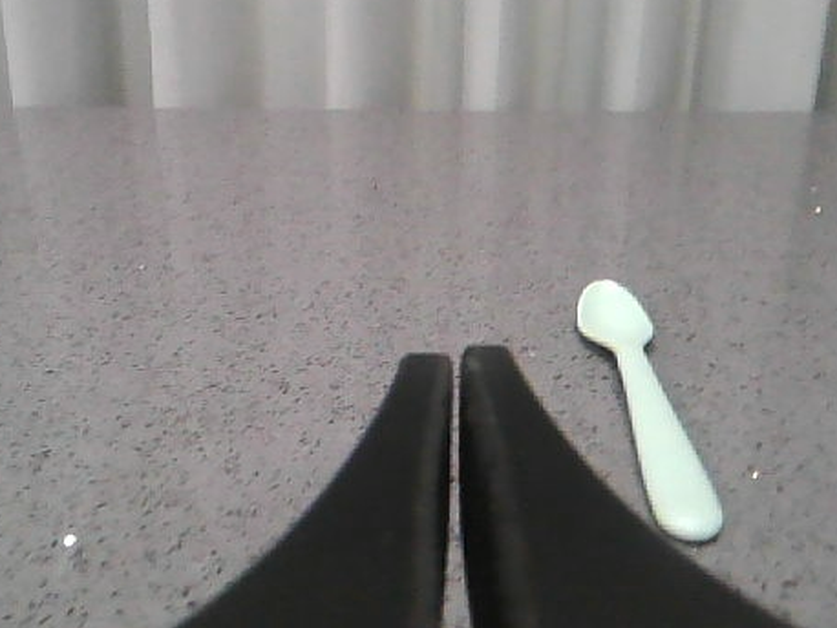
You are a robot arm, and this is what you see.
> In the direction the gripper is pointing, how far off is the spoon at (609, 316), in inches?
approx. 9.7 in
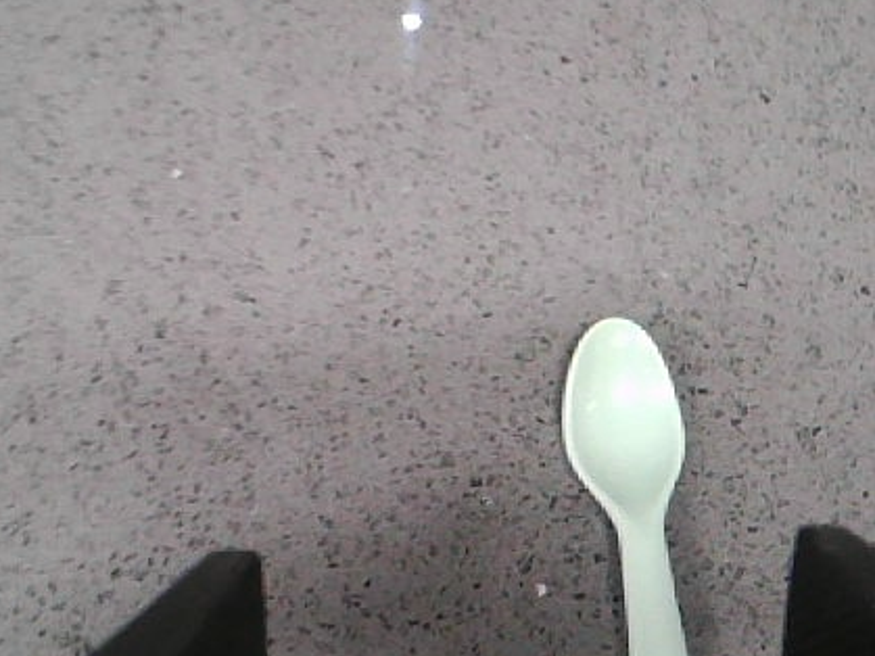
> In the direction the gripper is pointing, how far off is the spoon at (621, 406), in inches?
approx. 6.2 in
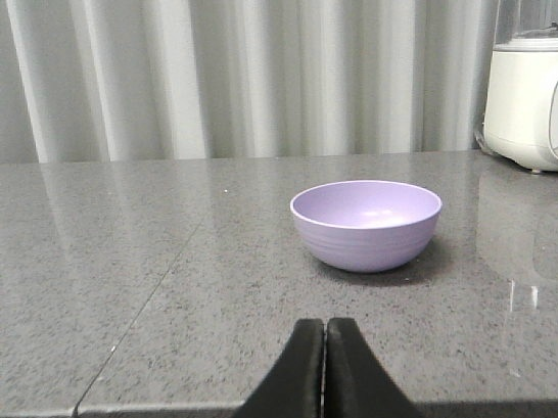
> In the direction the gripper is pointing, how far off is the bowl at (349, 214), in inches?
approx. 14.8 in
